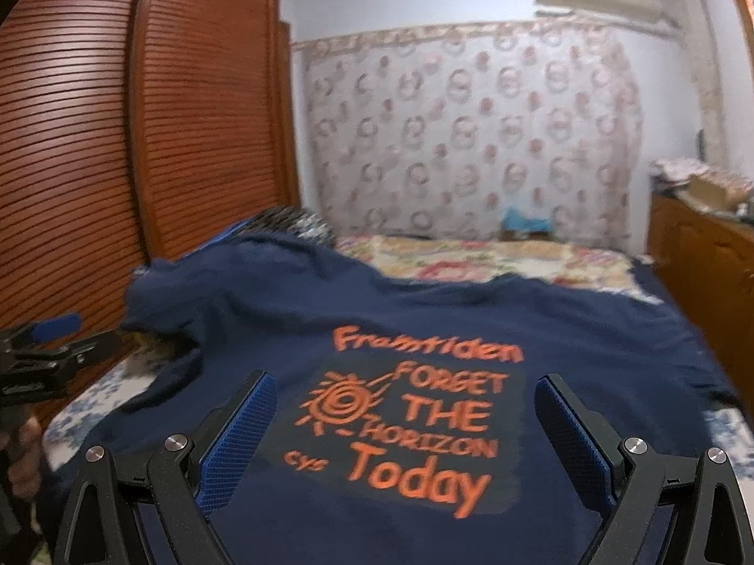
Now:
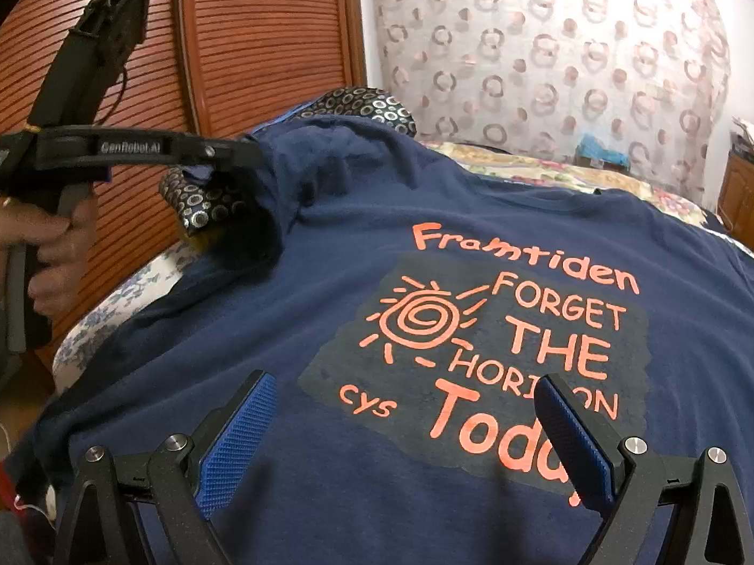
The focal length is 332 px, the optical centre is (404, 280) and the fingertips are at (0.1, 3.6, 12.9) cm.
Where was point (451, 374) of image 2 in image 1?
[363, 438]
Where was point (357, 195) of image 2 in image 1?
[286, 303]
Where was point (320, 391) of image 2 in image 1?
[271, 457]
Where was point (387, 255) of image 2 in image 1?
[313, 357]
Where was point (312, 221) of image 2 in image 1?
[251, 330]
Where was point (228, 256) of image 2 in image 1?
[189, 359]
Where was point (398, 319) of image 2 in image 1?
[323, 404]
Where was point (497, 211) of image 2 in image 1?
[402, 310]
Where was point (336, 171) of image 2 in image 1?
[268, 282]
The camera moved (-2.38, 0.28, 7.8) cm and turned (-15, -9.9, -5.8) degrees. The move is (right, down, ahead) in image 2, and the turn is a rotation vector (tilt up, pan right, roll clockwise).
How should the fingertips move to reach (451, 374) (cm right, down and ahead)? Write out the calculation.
Same point in image 1: (363, 438)
Lens distortion: too large to triangulate
Estimated depth ≈ 17.4 cm
Right of the camera ≈ 2.5 cm
Down from the camera ≈ 5.1 cm
From the fingertips = (right, down, depth) - fingertips = (2.5, 5.1, 17.4) - (0.1, 3.6, 12.9) = (2.4, 1.5, 4.5) cm
Between the fingers? no
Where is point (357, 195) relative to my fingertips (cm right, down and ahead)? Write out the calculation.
Same point in image 1: (286, 303)
Lens distortion: too large to triangulate
Estimated depth ≈ 32.4 cm
Right of the camera ≈ -4.8 cm
Down from the camera ≈ -8.6 cm
From the fingertips = (right, down, depth) - fingertips = (-4.8, -8.6, 32.4) - (0.1, 3.6, 12.9) = (-4.9, -12.2, 19.5) cm
Between the fingers? no
